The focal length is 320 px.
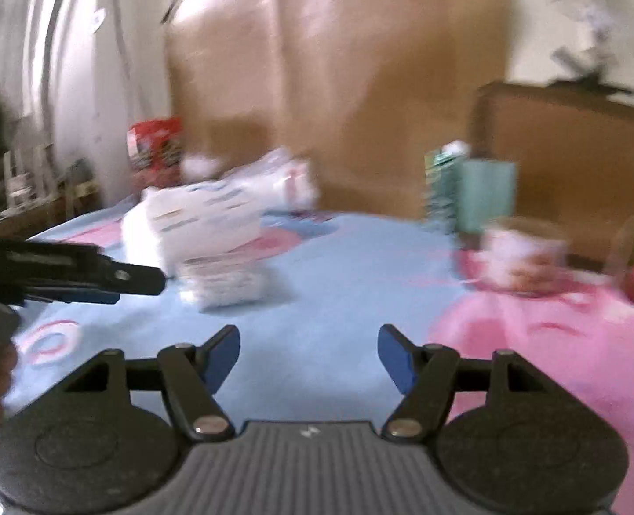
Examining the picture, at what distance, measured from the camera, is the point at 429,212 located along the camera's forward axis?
1.505ft

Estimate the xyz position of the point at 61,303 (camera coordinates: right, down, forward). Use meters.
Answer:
(-0.258, 0.048, 0.255)

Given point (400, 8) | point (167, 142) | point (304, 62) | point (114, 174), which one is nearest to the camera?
point (400, 8)

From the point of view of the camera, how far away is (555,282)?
0.799ft

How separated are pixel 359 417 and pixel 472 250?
0.272m

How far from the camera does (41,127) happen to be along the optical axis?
76.0cm

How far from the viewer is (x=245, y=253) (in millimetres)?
362

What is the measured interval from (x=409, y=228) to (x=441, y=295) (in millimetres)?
199

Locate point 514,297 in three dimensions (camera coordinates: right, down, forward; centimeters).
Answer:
(16.7, 3.5, 23.9)

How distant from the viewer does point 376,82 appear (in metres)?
0.487

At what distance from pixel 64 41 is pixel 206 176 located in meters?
0.768

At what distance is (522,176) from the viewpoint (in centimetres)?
41.4

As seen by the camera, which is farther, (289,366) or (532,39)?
(532,39)

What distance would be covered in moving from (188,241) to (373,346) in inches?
8.37

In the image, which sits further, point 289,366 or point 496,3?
point 496,3

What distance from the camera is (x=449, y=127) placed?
0.464 m

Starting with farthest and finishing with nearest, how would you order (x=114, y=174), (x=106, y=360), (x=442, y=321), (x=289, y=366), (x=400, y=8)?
1. (x=114, y=174)
2. (x=400, y=8)
3. (x=442, y=321)
4. (x=289, y=366)
5. (x=106, y=360)

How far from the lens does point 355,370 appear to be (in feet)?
0.610

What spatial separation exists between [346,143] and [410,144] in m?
0.116

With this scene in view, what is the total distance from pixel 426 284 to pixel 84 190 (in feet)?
2.767

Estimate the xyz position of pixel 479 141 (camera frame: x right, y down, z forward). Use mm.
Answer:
(251, -176, 436)

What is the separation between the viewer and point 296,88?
56.0cm
